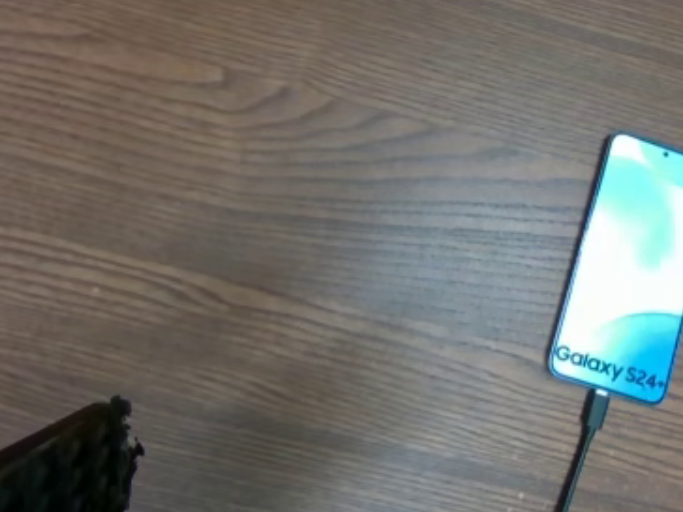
What distance along the pointing axis separates the jaws from the phone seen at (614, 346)?
A. 40.2 centimetres
B. 22.7 centimetres
C. 71.1 centimetres
D. 12.8 centimetres

B. 22.7 centimetres

With respect to the gripper, is the phone located on the left or on the right?
A. left
B. right

B. right

